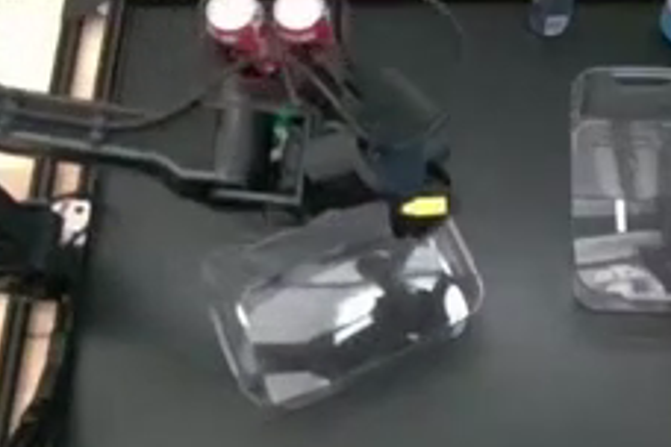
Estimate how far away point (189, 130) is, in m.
0.680
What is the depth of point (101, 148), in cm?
66.2
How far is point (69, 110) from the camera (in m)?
0.666
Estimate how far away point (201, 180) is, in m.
0.672
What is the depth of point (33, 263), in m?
0.892
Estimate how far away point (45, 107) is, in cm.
66.2
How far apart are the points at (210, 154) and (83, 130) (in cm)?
8.9
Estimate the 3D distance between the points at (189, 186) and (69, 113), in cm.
9.9
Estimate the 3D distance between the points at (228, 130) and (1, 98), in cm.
15.6
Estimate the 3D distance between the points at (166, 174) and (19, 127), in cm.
10.4
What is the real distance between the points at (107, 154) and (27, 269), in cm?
30.6
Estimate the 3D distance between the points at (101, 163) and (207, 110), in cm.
8.5
